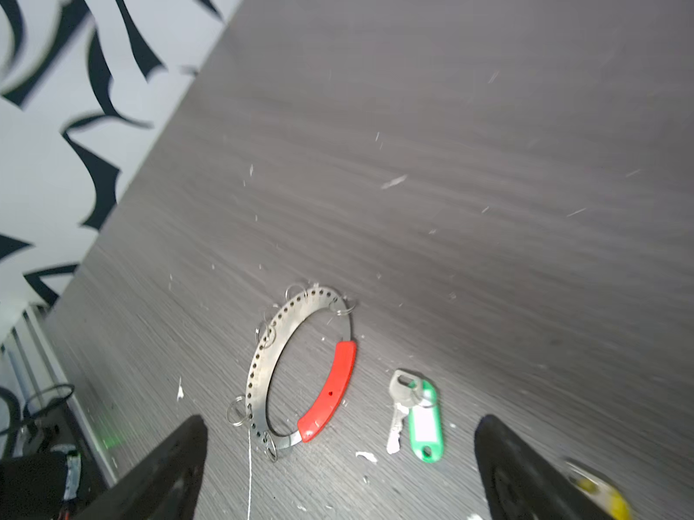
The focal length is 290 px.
Along the gripper's own up/down axis, how far is the yellow key @ (601, 492) from the gripper's pointing line? Reply in plain English. Answer: 88 mm down in the wrist view.
Tell me the sideways offset of the green-tagged key @ (419, 418) relative to the end effector. Reply in plain English. Answer: Best guess: 55 mm to the right.
Are the gripper fingertips closer than 70 mm to the red sleeve @ (329, 392)? (Y/N) Answer: N
How far must the end effector move forward until its tips are level with the green-tagged key @ (419, 418)? Reply in plain English. Answer: I'd say 74 mm.
Distance the end effector must still advance to come level with the yellow key @ (601, 492)? Reply in plain English. Answer: 26 mm or so.
